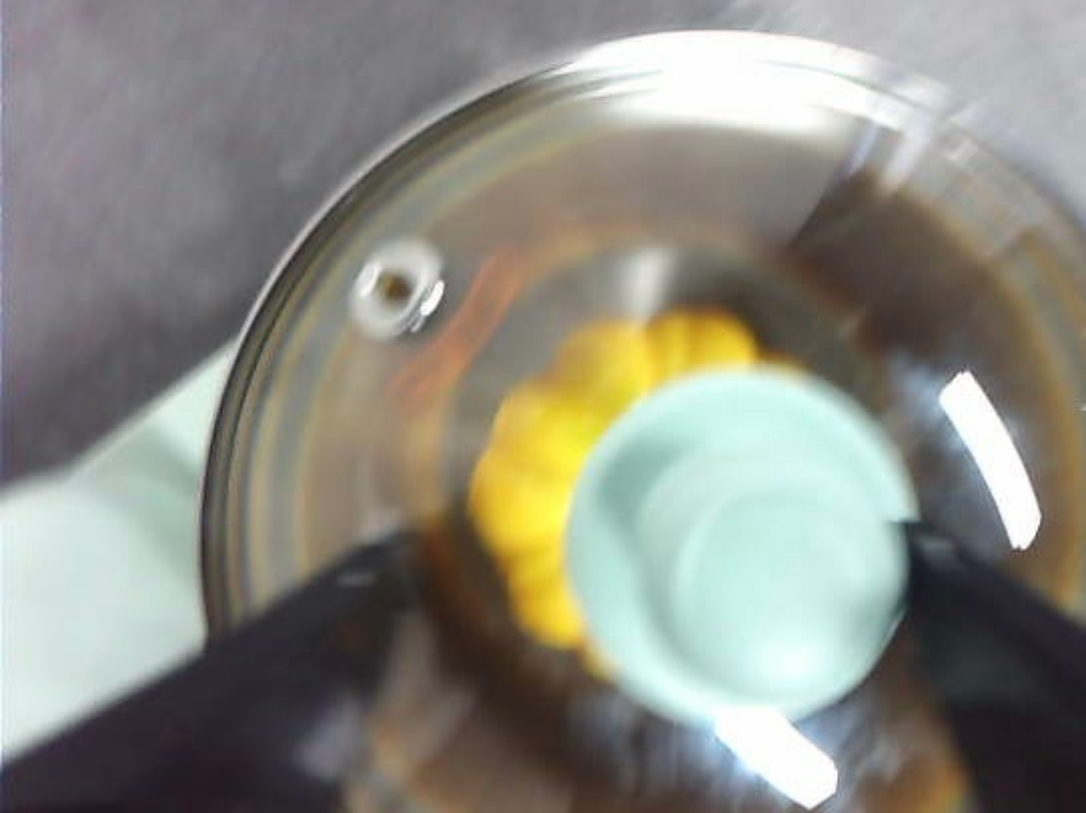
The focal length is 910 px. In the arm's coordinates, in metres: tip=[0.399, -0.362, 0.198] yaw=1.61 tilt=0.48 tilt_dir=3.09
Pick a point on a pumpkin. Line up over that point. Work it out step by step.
Pumpkin: pixel (525, 463)
Where the gripper would land: (663, 552)
Offset right in the picture ≈ -0.023 m
Offset up in the picture ≈ 0.011 m
Picture right, in the arm's axes = (cos(yaw), sin(yaw)) = (cos(1.61), sin(1.61)) = (-0.039, 0.999)
Picture up, in the arm's axes = (-sin(yaw), cos(yaw)) = (-0.999, -0.039)
Move = offset right × picture right + offset up × picture up = -0.023 × (-0.039, 0.999) + 0.011 × (-0.999, -0.039) = (-0.010, -0.023) m
Goal = tip + move = (0.399, -0.362) + (-0.010, -0.023) = (0.389, -0.385) m
Distance to move = √((-0.010)² + (-0.023)²) = 0.025 m
Lined up before moving (within 0.02 m)? 0.025 ≥ 0.02, so no
